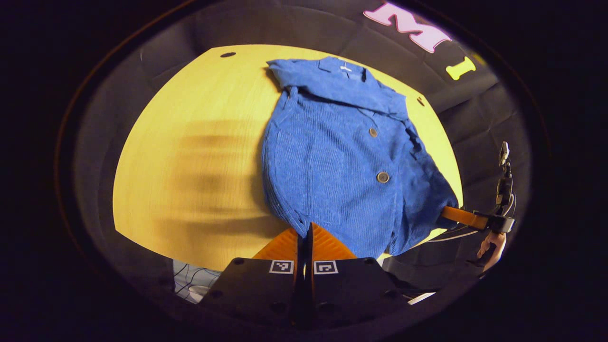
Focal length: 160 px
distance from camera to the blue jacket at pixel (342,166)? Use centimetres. 23.8cm
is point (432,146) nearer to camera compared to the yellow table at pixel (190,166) no
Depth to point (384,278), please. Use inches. 2.1in
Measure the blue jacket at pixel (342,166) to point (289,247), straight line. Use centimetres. 17.3cm
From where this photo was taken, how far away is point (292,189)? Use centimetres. 20.3cm
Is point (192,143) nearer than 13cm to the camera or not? no
